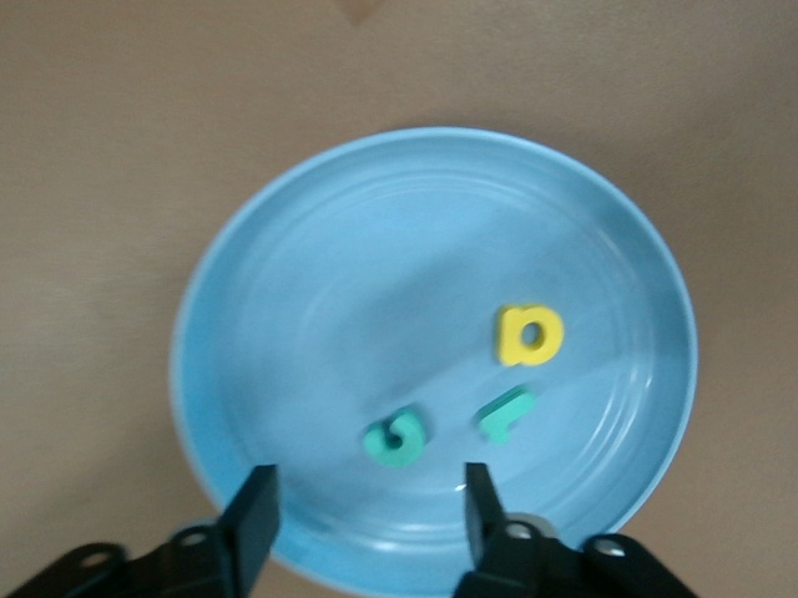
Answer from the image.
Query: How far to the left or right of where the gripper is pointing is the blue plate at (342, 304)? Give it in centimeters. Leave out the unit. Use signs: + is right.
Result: -1.4
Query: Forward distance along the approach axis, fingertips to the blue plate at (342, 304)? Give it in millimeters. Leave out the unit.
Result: 33
